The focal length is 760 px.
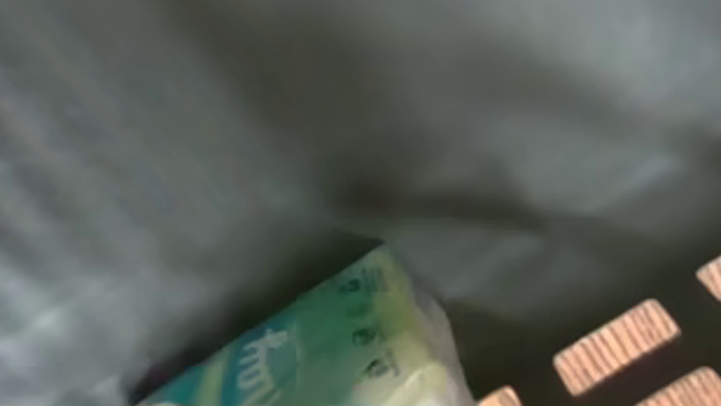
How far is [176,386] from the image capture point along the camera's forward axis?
0.536 feet

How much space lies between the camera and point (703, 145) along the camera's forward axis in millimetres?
159

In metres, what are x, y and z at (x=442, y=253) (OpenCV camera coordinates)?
(0.018, 0.011, 0.166)

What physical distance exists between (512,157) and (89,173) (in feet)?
0.278

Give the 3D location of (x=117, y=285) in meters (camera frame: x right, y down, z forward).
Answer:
(-0.050, 0.017, 0.166)

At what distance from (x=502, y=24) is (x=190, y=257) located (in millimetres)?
80

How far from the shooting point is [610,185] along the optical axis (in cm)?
16.2

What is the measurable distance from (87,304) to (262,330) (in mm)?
38

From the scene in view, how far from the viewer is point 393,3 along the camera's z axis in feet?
0.474

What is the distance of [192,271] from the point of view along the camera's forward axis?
165mm

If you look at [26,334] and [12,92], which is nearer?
[12,92]

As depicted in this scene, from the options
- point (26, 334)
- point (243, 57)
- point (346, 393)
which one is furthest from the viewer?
point (26, 334)

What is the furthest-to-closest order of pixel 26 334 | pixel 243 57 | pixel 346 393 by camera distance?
pixel 26 334 > pixel 243 57 > pixel 346 393

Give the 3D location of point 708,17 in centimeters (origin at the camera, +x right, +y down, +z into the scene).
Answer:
(7.2, -3.8, 14.8)

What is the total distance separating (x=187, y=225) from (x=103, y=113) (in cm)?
2.8

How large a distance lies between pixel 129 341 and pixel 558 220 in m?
0.097

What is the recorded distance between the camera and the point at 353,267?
0.158 m

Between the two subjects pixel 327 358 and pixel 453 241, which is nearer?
pixel 327 358

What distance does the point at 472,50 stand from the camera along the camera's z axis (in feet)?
0.489

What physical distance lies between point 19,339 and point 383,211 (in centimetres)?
8.2

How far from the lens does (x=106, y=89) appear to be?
0.487 ft

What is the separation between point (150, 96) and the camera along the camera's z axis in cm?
15.0
